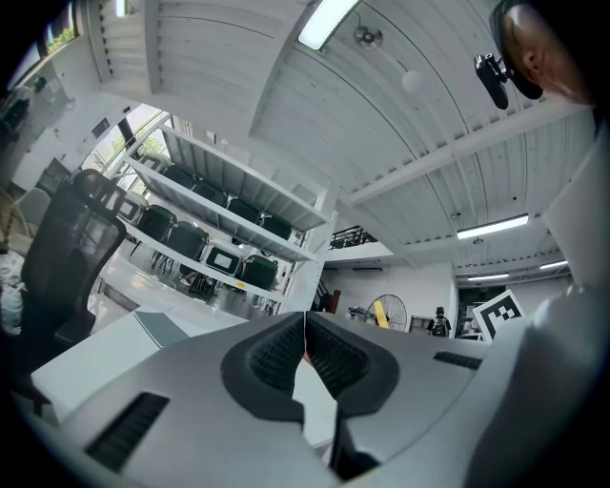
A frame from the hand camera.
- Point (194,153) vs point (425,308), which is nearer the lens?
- point (194,153)
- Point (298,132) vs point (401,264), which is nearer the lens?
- point (298,132)
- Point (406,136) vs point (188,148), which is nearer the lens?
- point (188,148)
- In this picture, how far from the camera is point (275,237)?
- about 120 centimetres
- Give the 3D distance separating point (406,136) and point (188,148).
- about 241 centimetres
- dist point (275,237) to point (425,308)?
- about 467 centimetres
